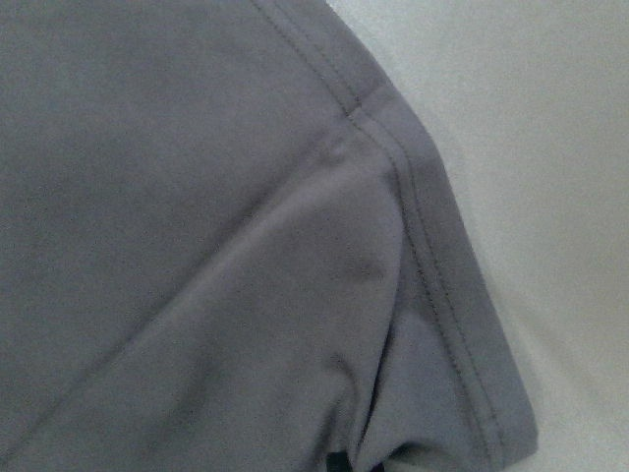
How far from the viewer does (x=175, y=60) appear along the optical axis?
0.180 metres

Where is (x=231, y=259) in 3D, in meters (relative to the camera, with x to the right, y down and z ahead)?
(-0.031, 0.009, 0.168)

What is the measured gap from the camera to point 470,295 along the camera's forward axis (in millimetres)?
163

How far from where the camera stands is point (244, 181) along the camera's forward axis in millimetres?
172

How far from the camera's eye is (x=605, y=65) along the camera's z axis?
0.169 metres

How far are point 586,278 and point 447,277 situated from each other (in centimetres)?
5.1

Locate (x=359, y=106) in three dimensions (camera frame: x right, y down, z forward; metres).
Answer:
(0.016, -0.048, 0.171)

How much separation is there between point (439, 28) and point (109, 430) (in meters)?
0.194

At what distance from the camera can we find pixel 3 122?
18.0 centimetres

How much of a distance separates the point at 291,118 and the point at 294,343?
0.084 metres

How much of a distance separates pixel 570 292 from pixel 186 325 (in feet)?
0.461

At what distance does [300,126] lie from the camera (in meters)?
0.171

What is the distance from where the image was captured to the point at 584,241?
16.5 centimetres

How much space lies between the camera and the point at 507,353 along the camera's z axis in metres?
0.161

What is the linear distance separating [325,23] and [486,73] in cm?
6.4

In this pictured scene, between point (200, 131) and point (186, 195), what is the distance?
25 mm

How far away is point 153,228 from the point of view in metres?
0.175

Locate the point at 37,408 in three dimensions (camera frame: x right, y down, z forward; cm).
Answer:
(-10.5, 6.6, 17.1)
